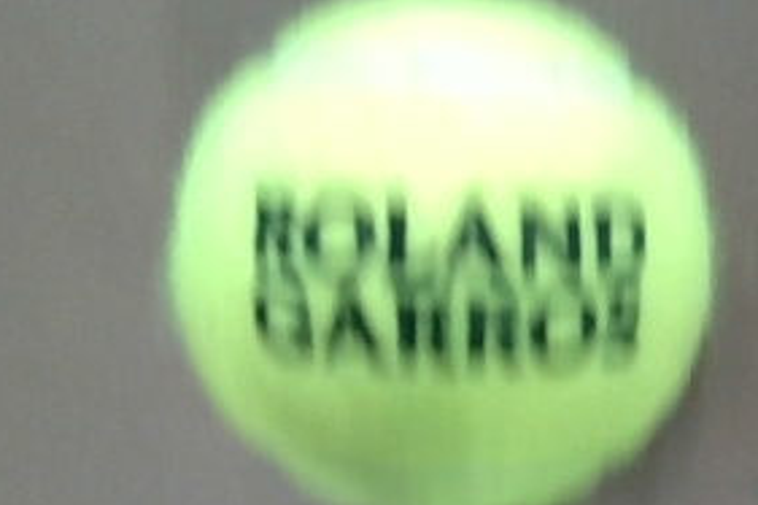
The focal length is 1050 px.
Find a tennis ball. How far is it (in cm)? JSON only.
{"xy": [438, 257], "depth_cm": 11.0}
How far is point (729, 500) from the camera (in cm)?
18.1
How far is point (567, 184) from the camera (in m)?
0.113
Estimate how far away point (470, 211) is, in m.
0.110
